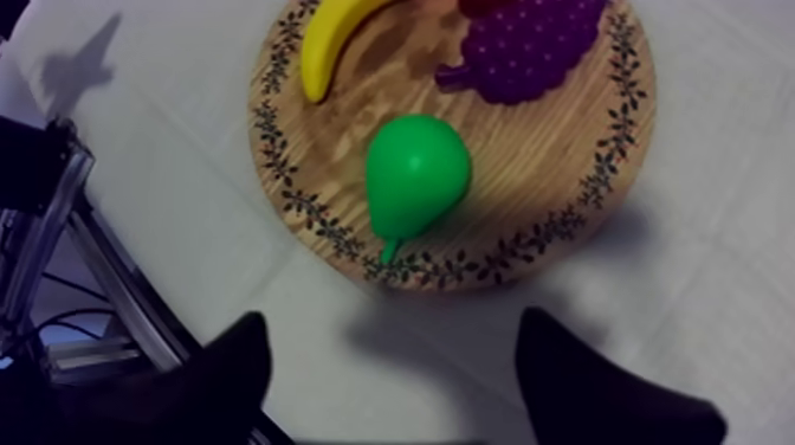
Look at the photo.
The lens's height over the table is 29.6cm.
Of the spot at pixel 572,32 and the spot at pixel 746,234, the spot at pixel 572,32 is higher.
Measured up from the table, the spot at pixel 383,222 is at 4.0cm.
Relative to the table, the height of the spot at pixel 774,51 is 0.0cm.
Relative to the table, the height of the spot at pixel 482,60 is 4.5cm.
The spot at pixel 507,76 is 3.8cm above the table.
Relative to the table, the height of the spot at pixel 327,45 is 2.8cm.
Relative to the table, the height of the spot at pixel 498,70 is 4.1cm.
